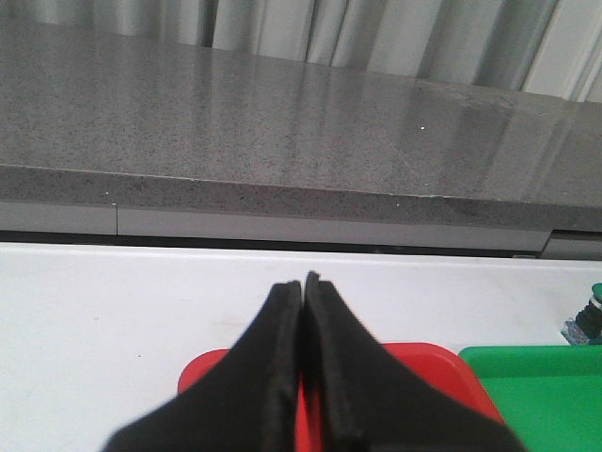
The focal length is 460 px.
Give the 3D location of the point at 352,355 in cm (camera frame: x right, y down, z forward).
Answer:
(0.9, 2.6, 8.1)

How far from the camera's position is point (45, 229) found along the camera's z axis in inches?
20.65

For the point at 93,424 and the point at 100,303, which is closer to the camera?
the point at 93,424

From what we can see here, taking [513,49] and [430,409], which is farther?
[513,49]

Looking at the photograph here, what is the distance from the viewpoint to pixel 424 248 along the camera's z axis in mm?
644

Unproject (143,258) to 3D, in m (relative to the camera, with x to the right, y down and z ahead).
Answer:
(-0.183, 0.062, 0.535)

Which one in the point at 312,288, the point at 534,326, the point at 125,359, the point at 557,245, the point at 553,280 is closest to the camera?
the point at 312,288

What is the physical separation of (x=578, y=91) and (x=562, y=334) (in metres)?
0.848

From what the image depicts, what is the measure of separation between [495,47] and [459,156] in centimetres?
49.2

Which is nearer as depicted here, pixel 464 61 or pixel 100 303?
pixel 100 303

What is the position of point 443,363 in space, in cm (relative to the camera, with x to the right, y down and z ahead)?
(13.4, 15.0, 43.9)

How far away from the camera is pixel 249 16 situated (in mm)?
948

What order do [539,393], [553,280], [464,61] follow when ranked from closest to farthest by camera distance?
[539,393]
[553,280]
[464,61]

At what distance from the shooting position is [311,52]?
1014 mm

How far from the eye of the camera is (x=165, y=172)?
0.516m

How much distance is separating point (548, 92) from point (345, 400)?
127.7 cm

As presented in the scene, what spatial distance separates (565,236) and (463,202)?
0.196 metres

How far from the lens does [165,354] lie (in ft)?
1.396

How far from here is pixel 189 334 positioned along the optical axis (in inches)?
17.75

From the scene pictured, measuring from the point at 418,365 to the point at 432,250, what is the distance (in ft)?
0.772

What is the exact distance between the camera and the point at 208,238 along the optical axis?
57.2cm

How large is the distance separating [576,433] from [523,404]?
47 millimetres

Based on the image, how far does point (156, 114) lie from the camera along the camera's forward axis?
0.649 meters
